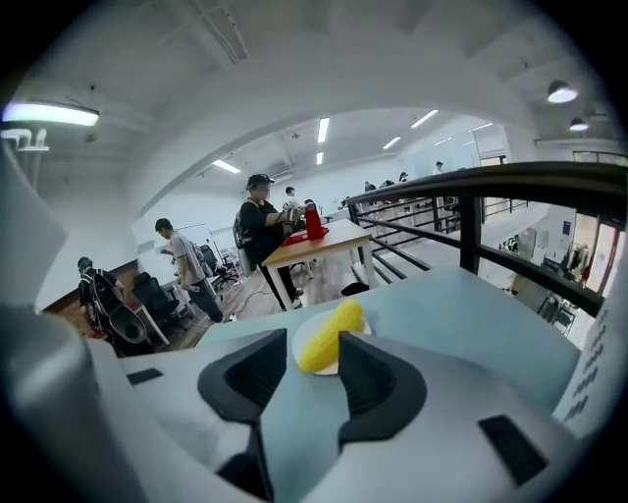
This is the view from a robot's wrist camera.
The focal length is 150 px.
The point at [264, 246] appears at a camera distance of 1.42 meters.
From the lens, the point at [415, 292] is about 0.33 meters away.
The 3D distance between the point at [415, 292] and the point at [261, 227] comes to 1.28 meters.
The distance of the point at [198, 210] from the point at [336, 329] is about 4.17 meters.
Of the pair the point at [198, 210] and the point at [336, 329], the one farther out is the point at [198, 210].
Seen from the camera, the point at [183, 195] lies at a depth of 2.62 meters.
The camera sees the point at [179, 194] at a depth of 2.52 meters.
